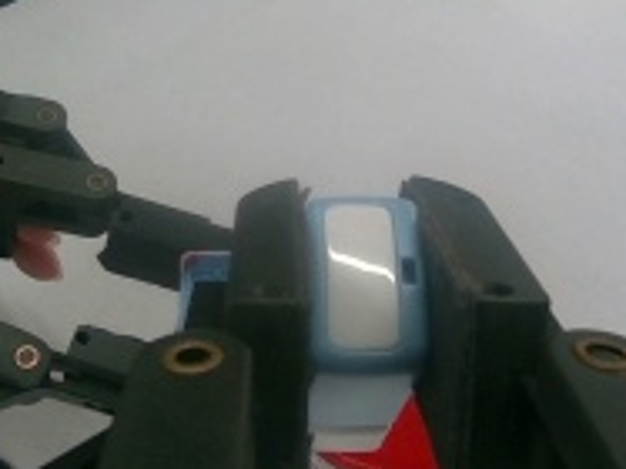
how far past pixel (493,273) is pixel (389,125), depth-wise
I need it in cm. 24.1 centimeters
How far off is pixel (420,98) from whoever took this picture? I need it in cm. 32.9 centimeters
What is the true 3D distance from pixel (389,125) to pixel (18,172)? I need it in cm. 18.7 centimeters
